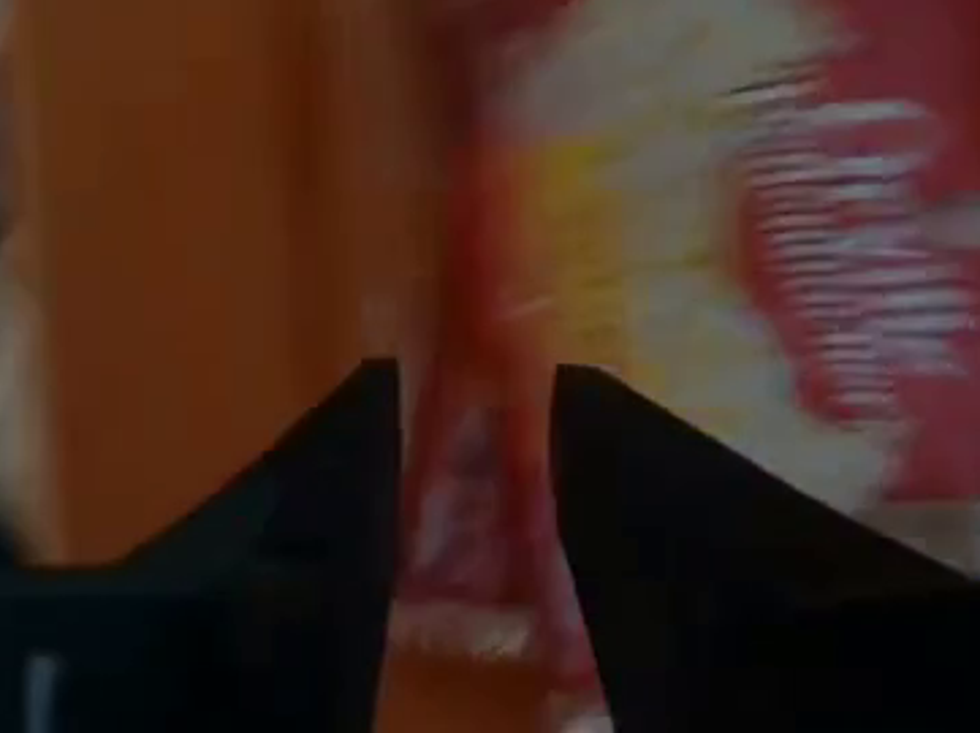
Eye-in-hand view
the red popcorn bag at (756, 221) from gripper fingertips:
0.076 m
